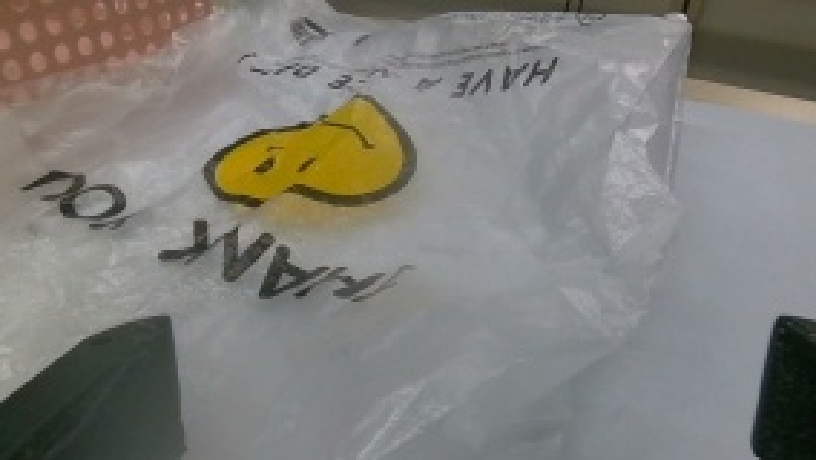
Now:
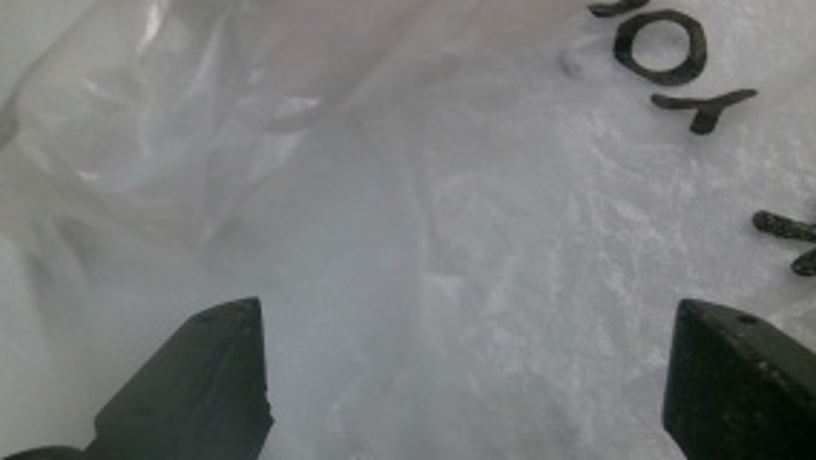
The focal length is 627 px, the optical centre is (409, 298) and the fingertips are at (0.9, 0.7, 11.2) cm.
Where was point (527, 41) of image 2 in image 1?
out of view
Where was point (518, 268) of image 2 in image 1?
[2, 330]
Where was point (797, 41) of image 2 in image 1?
[176, 178]
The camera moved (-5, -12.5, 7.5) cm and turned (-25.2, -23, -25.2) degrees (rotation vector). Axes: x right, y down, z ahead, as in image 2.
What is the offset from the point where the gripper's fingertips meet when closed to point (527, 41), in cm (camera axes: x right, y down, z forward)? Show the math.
In image 1: out of view, so can't triangulate
Depth by eye ≈ 18.4 cm
Right of the camera = (x - centre x) * depth / focal length = (527 - 409) * 18.4 / 627 = 3.5 cm
Down from the camera = (y - centre y) * depth / focal length = (41 - 298) * 18.4 / 627 = -7.5 cm
Offset = (right, down, depth) - fingertips = (3.5, -7.5, 18.4) - (0.9, 0.7, 11.2) = (2.6, -8.2, 7.2) cm
Between the fingers? no
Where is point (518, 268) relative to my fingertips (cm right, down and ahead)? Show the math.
In image 1: (2, 330)
Lens distortion: small
With the camera's turn undone = (2, 330) rotated by (25.2, 23, 25.2) degrees = (350, -60)
Shift in y = -60 - 268 = -328 px
Pixels from centre = -60 - 298 = -358 px
Depth = (focal length * move down - pixels from centre * move ahead) / shift = (627 * (-12.5) - (-358) * 7.5) / (-328) = (-7837.5 - (-2685)) / (-328) = -5152.5 / (-328) = 15.7 cm
Right of the camera = (x - centre x) * depth / focal length = (518 - 409) * 15.7 / 627 = 2.7 cm
Down from the camera = (y - centre y) * depth / focal length = (268 - 298) * 15.7 / 627 = -0.8 cm
Offset = (right, down, depth) - fingertips = (2.7, -0.8, 15.7) - (0.9, 0.7, 11.2) = (1.8, -1.5, 4.5) cm
Between the fingers? no
